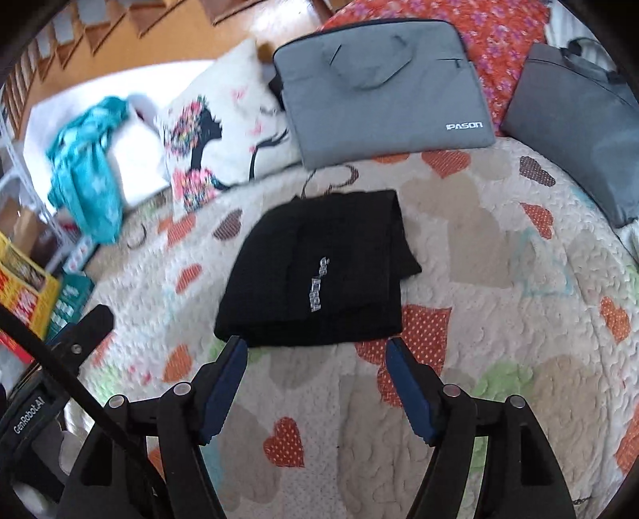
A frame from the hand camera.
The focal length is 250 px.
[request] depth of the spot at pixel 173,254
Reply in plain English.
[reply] Estimated at 45.8 cm.
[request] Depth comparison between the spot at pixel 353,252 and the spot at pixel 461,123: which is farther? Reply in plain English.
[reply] The spot at pixel 461,123, it's more distant.
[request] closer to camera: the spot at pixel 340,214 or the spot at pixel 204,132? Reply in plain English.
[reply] The spot at pixel 340,214, I think.
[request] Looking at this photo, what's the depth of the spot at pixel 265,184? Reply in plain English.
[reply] 47.7 cm from the camera.
